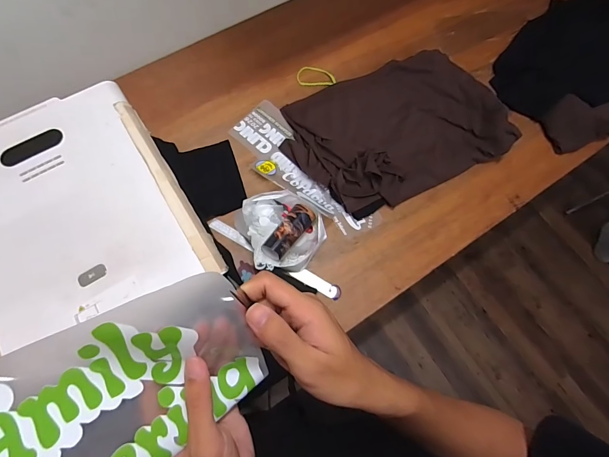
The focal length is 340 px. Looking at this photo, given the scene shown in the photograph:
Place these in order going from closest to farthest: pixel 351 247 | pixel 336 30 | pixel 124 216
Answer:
pixel 124 216
pixel 351 247
pixel 336 30

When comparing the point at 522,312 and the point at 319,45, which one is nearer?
the point at 319,45

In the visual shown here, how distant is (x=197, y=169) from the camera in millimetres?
829

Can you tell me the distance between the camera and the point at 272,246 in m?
0.72

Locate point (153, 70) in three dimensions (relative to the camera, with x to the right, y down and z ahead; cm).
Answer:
(-43.9, -45.8, 92.7)

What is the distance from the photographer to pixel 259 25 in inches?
39.90

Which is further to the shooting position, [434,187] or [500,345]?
[500,345]

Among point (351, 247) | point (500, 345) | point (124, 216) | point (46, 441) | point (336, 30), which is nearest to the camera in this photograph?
point (46, 441)

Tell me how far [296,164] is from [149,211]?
1.276ft

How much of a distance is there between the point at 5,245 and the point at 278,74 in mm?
766

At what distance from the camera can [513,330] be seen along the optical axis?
1643 mm

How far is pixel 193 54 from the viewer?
96.3 cm

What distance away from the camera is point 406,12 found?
3.602 ft

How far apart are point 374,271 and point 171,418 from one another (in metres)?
0.63

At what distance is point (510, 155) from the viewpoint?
0.93m

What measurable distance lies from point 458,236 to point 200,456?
30.93 inches

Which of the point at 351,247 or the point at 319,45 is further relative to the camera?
the point at 319,45

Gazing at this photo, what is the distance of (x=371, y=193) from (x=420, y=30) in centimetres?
60.7

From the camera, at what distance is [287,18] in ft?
3.41

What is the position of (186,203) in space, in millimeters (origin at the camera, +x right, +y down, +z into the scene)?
(-234, -49, 642)

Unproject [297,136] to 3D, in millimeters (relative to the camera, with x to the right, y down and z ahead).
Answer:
(-21, -239, 870)

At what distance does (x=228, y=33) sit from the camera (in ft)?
3.30

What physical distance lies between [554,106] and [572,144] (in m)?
0.11
